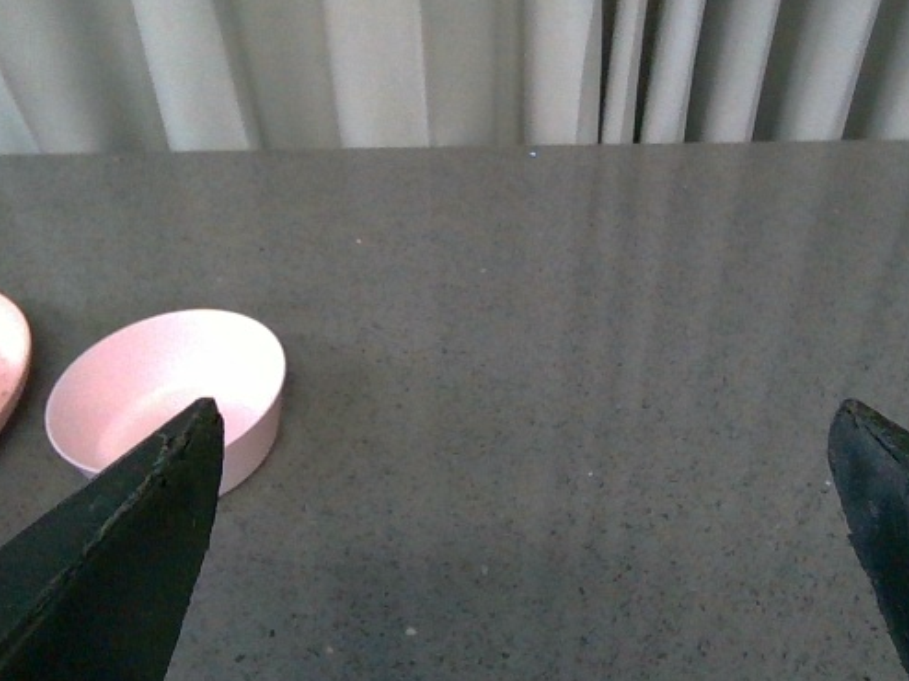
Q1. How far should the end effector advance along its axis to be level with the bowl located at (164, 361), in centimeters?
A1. 27.1 centimeters

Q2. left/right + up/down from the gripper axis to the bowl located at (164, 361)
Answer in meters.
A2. left 0.190 meters, down 0.205 meters

